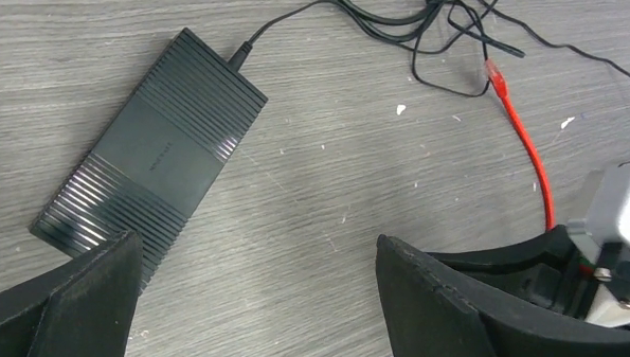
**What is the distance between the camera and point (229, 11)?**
0.297 meters

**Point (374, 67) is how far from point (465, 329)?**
0.302 meters

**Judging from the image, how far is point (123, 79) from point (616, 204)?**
0.255 meters

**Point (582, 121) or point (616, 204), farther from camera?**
point (582, 121)

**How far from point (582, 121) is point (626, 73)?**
0.091 meters

